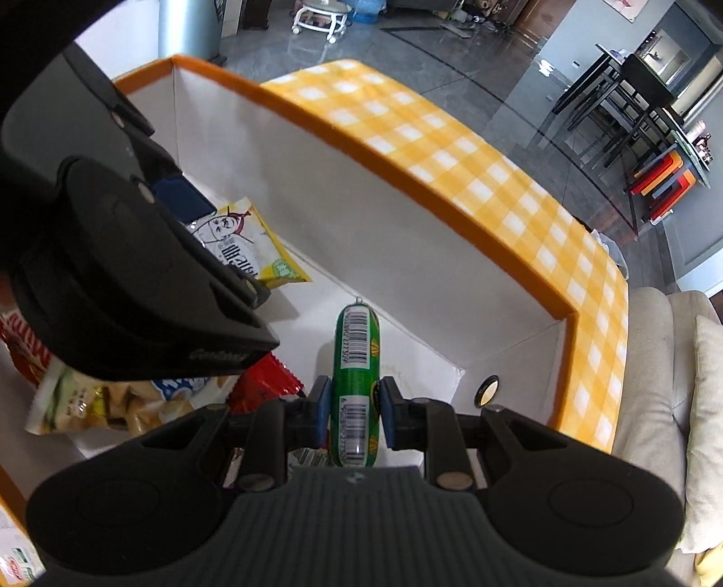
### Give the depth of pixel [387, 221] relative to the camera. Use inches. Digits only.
6.7

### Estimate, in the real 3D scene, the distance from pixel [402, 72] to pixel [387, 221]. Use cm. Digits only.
160.0

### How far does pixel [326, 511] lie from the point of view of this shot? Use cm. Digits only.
4.9

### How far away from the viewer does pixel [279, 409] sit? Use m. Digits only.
0.089

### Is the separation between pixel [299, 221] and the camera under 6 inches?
no

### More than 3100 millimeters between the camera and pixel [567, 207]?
no

